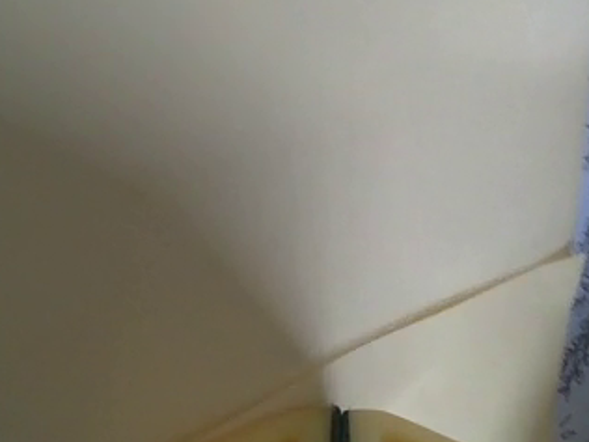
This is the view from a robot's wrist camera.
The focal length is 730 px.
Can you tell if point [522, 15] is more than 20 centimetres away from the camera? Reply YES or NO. NO
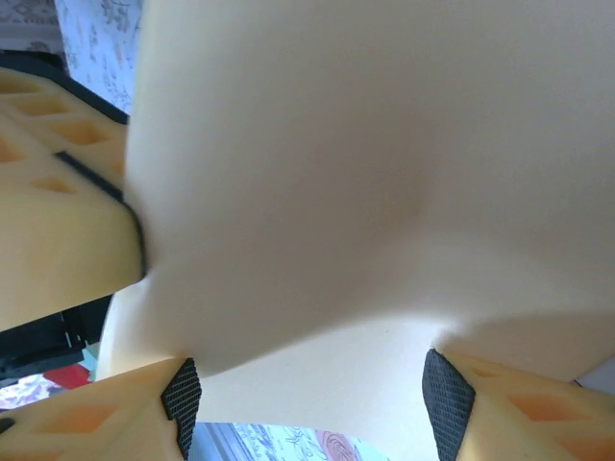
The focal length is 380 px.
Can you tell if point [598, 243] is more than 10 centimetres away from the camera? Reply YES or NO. NO
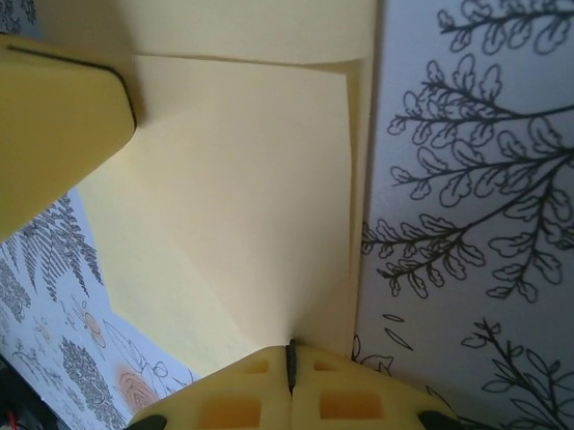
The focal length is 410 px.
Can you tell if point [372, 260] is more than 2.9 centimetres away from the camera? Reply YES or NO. YES
